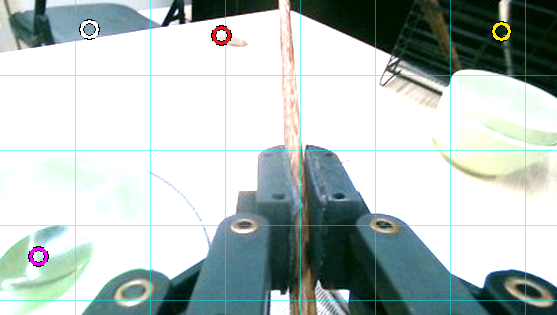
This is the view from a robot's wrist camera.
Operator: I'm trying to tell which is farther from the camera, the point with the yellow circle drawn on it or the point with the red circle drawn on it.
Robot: point with the red circle drawn on it
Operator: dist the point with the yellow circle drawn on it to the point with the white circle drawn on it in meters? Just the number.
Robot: 1.005
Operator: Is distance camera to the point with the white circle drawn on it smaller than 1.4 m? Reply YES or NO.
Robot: YES
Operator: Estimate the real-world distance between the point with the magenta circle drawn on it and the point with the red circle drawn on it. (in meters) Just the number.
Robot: 0.444
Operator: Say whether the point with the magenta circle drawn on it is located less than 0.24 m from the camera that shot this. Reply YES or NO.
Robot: YES
